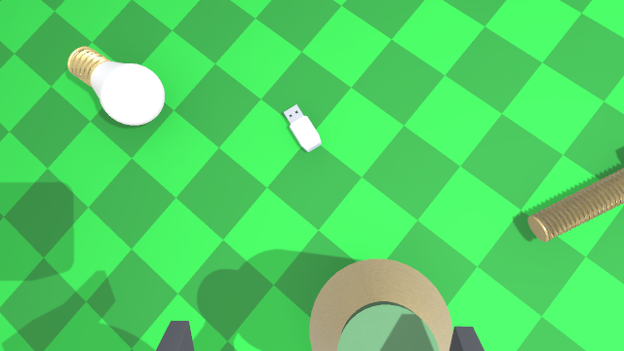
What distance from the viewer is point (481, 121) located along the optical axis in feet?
1.045

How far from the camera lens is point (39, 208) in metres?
0.343

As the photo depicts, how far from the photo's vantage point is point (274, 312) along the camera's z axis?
30.7cm

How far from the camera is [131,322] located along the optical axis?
0.316 meters

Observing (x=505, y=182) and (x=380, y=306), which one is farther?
(x=505, y=182)

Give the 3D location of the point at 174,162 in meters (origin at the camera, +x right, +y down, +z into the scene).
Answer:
(-0.109, -0.010, 0.339)

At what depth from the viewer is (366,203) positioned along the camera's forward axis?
1.035ft

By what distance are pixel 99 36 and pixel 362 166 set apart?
252 mm

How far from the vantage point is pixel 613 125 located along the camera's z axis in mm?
307

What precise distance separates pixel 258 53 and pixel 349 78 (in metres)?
0.078

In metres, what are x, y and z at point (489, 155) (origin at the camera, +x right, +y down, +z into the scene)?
(0.129, -0.015, 0.313)

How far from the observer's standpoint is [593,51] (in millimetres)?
320

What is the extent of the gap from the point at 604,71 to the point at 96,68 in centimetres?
37.6

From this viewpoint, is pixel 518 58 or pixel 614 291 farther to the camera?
pixel 518 58

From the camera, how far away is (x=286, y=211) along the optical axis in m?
0.321

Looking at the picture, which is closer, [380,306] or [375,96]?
[380,306]

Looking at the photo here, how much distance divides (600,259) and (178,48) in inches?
13.90
